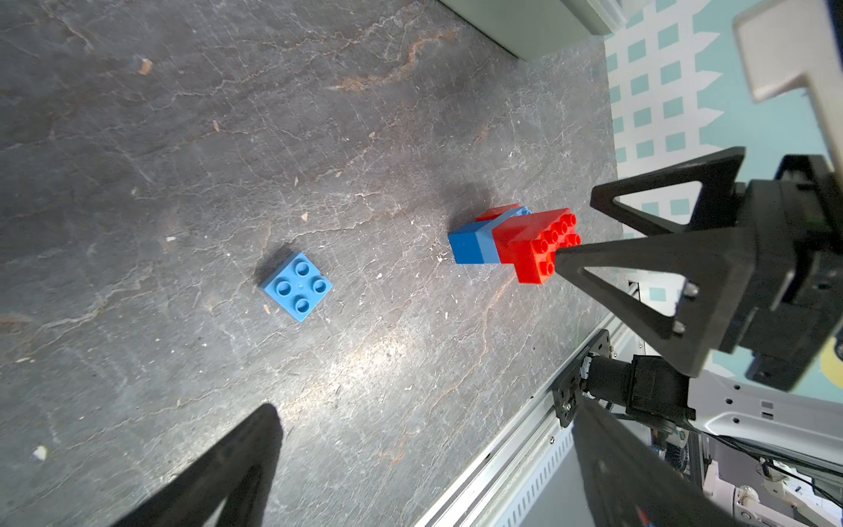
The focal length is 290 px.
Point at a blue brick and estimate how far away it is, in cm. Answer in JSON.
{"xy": [297, 286], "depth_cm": 19.2}
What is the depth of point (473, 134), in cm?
33.2
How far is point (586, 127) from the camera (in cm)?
52.5
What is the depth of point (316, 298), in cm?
19.9
